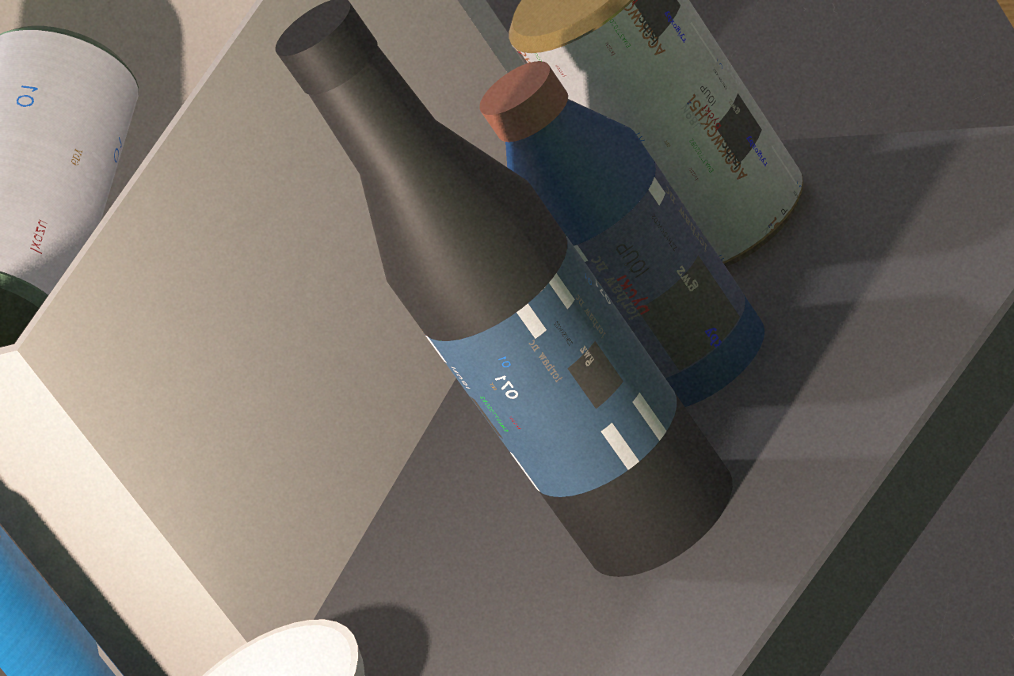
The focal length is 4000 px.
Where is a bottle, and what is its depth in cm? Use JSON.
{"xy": [627, 230], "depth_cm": 145.5}
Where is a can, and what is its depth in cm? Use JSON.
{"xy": [672, 108], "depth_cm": 152.0}
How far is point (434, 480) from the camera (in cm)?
155.6
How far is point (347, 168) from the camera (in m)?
1.582
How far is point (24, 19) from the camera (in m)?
1.760
